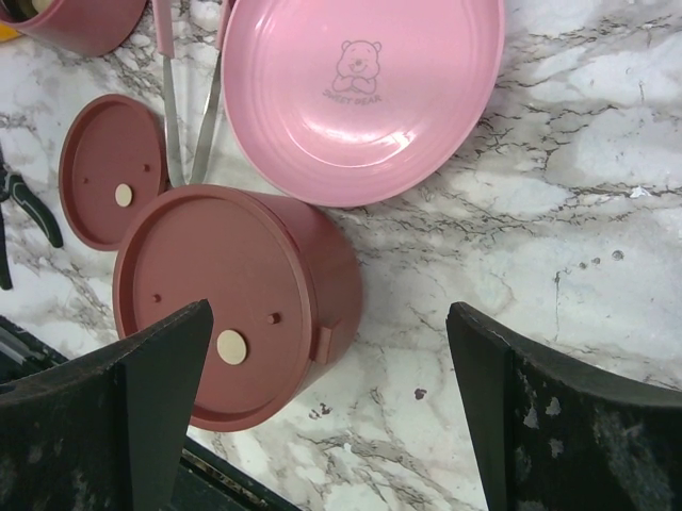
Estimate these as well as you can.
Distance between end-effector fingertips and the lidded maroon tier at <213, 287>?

The fingertips are 4.8 in from the lidded maroon tier at <213, 287>.

